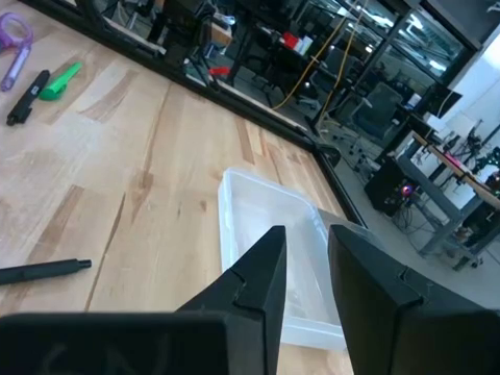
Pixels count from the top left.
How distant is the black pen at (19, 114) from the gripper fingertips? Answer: 34.5 cm
